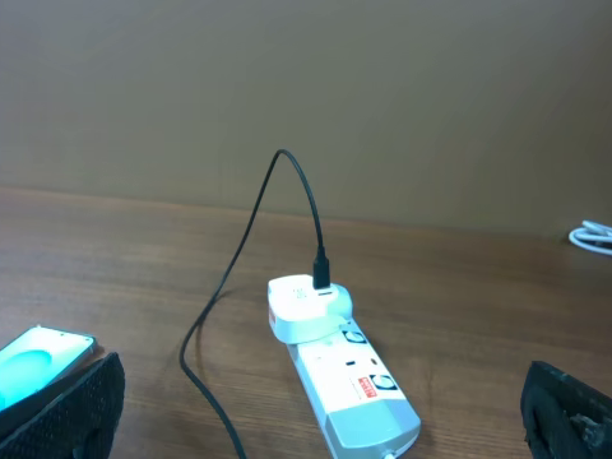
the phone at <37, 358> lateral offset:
235 millimeters left.
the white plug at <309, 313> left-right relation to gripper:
Left.
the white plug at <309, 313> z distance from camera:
340 millimeters.
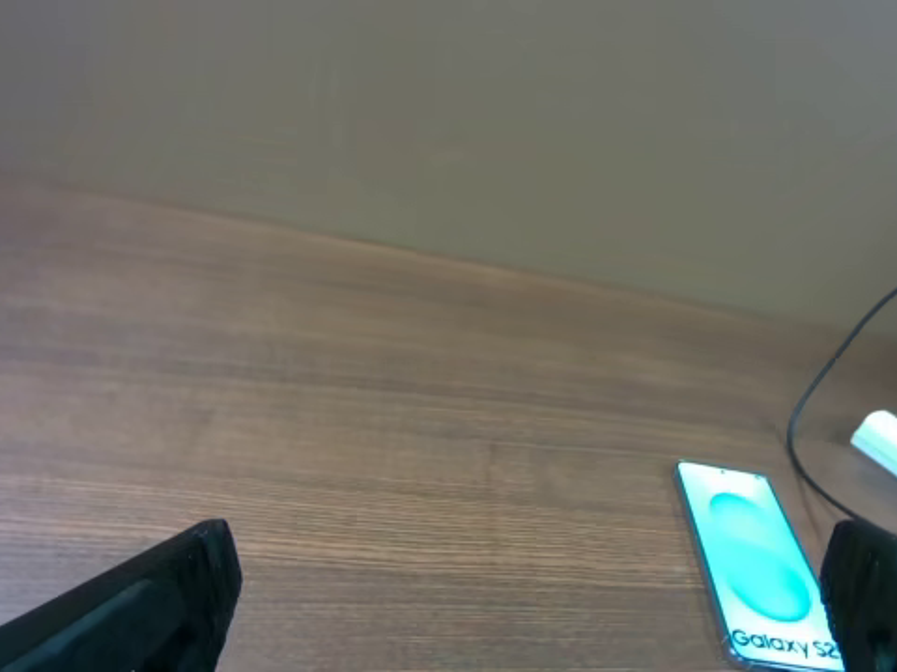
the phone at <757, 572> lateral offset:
127 millimeters right.
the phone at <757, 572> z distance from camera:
348 millimeters.
